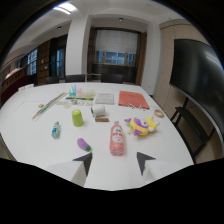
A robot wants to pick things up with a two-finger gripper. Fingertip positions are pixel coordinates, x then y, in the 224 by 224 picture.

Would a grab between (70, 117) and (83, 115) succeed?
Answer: Yes

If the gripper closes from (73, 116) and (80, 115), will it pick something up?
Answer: No

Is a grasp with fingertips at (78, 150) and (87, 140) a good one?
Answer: Yes

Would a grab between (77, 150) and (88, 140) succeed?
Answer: Yes

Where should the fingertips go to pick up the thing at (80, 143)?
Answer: [[78, 149], [88, 142]]

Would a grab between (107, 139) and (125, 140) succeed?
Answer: Yes

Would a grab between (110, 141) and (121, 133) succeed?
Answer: No

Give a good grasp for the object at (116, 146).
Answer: [[108, 138], [124, 138]]

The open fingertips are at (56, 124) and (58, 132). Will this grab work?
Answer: No

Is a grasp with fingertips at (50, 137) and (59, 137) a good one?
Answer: No

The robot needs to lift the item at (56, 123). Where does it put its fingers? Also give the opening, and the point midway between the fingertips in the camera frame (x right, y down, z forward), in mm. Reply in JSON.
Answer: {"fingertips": [[51, 131], [62, 130]], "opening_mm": 82, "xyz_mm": [-334, 112, 443]}

